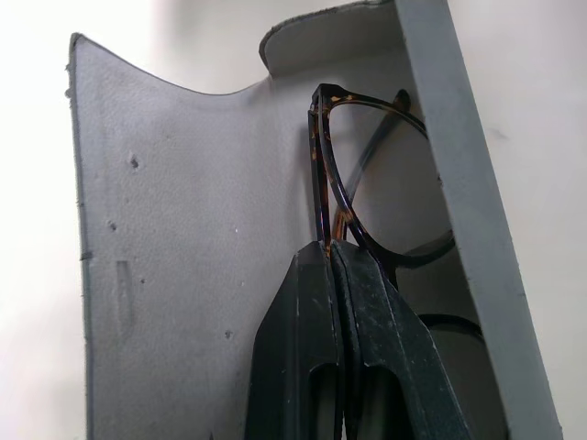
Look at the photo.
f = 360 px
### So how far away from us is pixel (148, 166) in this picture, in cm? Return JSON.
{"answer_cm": 9.4}

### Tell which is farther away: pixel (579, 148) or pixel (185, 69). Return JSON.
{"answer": "pixel (185, 69)"}

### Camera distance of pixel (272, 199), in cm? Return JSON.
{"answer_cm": 11.5}

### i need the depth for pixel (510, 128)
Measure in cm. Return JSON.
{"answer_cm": 11.3}

